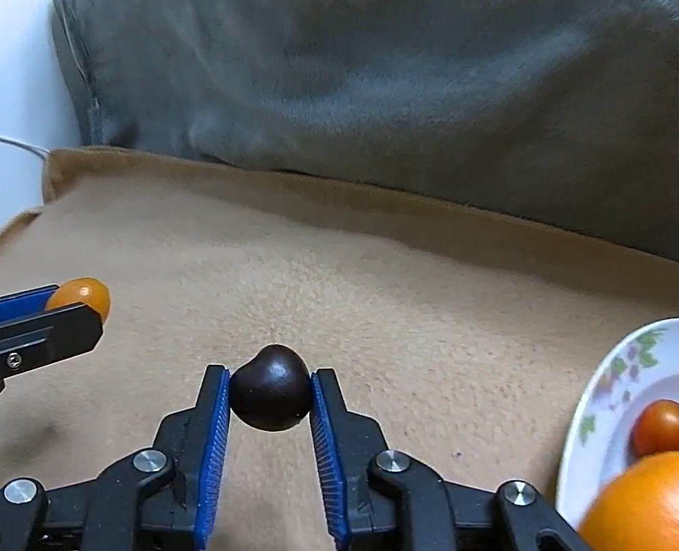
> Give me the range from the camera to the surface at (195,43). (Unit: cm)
around 25.2 cm
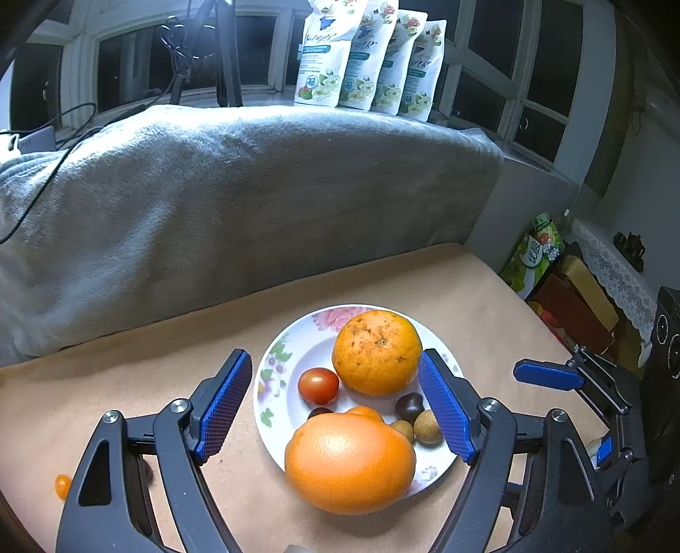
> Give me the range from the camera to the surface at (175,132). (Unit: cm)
around 13.7 cm
